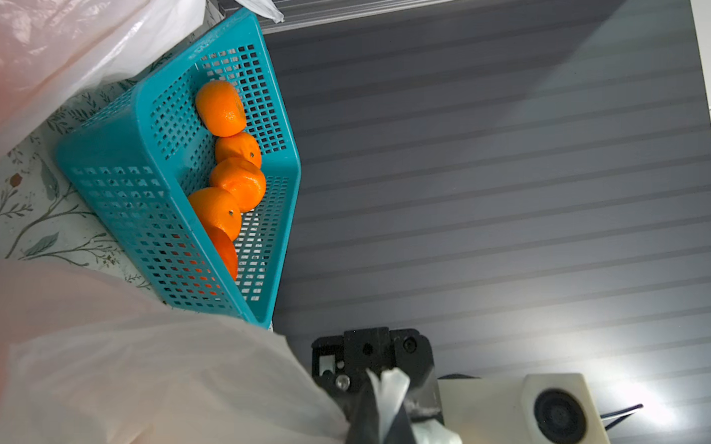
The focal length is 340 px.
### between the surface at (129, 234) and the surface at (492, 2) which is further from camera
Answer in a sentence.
Between the surface at (492, 2) and the surface at (129, 234), the one that lies farther from the camera is the surface at (492, 2).

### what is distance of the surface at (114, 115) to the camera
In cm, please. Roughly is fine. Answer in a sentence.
The surface at (114, 115) appears at a camera distance of 25 cm.

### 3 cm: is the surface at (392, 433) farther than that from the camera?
Yes

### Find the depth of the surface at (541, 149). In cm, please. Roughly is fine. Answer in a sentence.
From the lens, the surface at (541, 149) is about 66 cm away.

